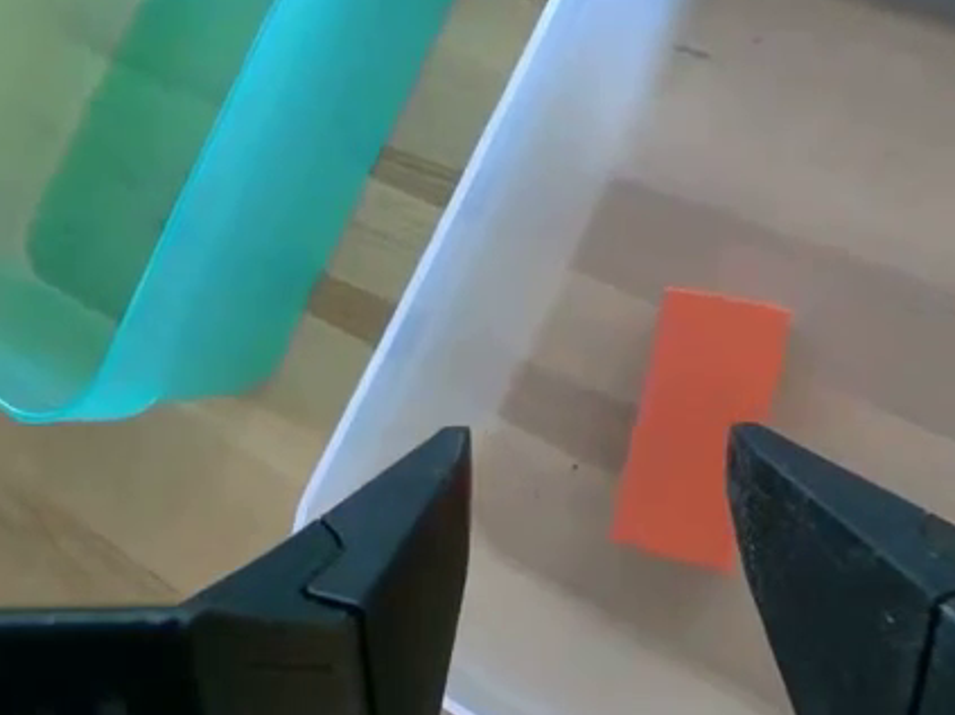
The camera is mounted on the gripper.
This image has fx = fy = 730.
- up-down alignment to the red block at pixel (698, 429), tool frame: 0.026 metres down
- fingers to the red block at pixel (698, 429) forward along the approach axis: 0.055 metres
